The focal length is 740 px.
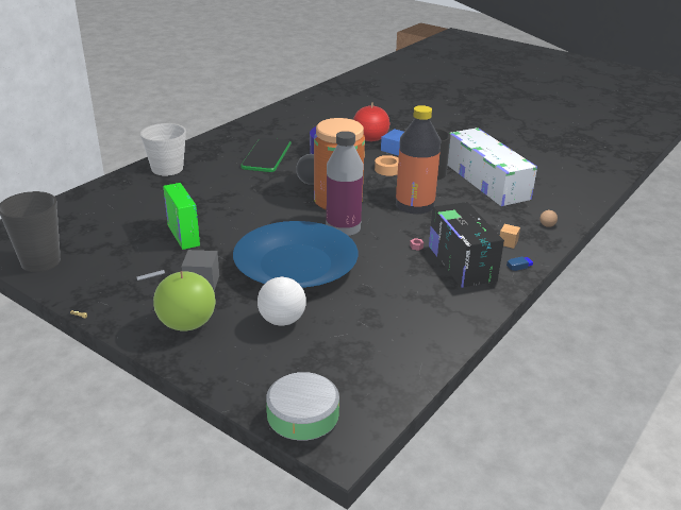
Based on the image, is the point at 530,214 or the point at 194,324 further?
the point at 530,214

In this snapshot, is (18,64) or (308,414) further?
(18,64)

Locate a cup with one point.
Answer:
(165, 151)

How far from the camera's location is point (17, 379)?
213.0 centimetres

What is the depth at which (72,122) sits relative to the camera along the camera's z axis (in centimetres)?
276.3

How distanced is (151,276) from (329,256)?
10.79 inches

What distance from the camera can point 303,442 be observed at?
84.6cm

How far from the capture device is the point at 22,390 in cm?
209.3

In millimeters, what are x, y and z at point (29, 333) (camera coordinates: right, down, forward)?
(-969, 243, 2309)

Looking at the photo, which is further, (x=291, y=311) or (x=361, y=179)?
(x=361, y=179)

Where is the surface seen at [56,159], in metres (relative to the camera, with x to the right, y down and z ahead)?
(-1.055, -0.354, 2.762)

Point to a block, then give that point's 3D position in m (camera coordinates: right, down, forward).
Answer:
(392, 141), at (0.104, -0.229, 1.499)

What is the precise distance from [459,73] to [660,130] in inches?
21.01

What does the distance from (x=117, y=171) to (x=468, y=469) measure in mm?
1131

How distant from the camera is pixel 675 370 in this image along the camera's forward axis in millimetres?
2222

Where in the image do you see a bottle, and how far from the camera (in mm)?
(418, 164), 1250 mm

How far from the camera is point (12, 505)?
69.43 inches

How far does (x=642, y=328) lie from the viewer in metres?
2.39

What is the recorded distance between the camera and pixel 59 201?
1.31m

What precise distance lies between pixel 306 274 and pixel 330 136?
249 mm
